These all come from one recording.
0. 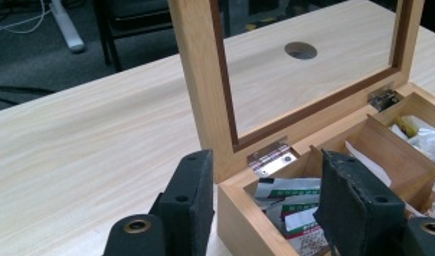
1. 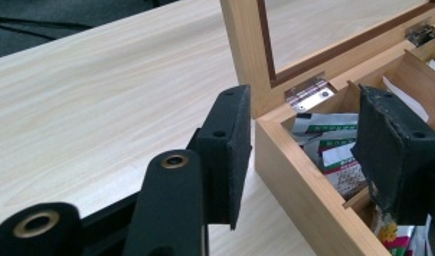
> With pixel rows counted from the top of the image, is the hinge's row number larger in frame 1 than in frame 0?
No.
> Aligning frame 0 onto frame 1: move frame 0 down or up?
Up.
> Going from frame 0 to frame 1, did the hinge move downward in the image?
No.
